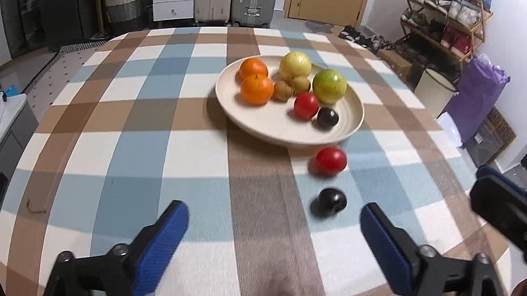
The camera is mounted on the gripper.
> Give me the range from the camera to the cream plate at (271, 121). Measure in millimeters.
305 millimeters
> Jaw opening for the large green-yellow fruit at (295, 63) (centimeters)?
5.4 centimeters
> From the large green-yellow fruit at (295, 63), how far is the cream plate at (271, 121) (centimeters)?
11.4 centimeters
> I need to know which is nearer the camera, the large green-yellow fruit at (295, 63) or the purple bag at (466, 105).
The large green-yellow fruit
